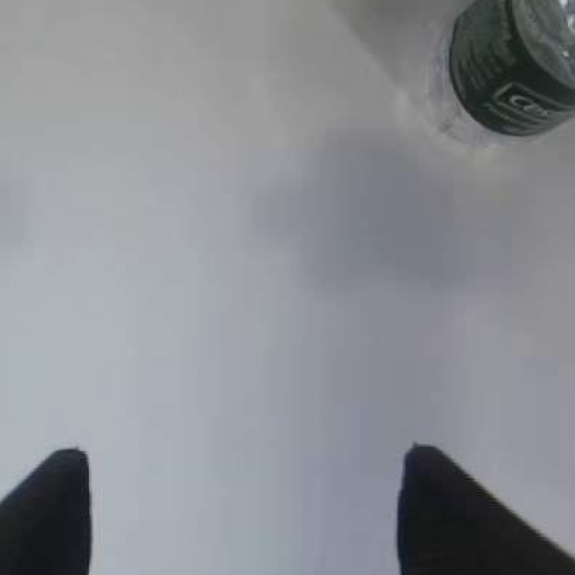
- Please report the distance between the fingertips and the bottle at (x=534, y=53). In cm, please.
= 19.6
